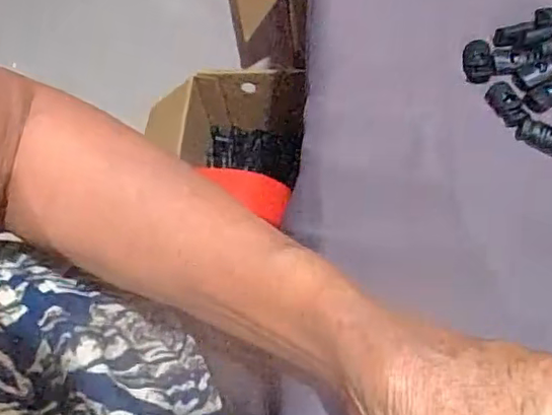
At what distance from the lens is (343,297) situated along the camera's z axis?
0.231 metres

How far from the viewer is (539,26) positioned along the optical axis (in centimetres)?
36.2

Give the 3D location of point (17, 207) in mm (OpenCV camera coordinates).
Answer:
(-124, 0, 296)

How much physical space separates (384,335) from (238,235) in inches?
3.08

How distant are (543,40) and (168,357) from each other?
294 mm

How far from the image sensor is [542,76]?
35.4cm

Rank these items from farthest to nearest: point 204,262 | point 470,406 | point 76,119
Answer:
point 76,119 > point 204,262 > point 470,406

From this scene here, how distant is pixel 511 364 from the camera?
20.5 centimetres

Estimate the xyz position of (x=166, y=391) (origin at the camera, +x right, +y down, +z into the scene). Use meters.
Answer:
(-0.056, 0.095, 0.315)

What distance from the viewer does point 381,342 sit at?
0.706ft

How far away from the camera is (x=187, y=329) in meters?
0.357

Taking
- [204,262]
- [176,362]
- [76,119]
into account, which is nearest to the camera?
[204,262]

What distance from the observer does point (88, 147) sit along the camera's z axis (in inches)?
11.46

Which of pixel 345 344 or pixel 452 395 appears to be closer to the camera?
pixel 452 395

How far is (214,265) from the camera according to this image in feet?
0.867

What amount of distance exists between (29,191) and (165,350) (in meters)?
0.114

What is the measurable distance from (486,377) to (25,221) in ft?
0.727

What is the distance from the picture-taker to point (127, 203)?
28.5 cm

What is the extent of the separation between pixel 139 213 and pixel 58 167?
45 millimetres

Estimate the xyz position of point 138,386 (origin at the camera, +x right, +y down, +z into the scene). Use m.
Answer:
(-0.068, 0.088, 0.301)

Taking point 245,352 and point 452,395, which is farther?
point 245,352

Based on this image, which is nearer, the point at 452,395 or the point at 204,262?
the point at 452,395

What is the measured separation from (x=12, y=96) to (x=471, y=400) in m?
0.247
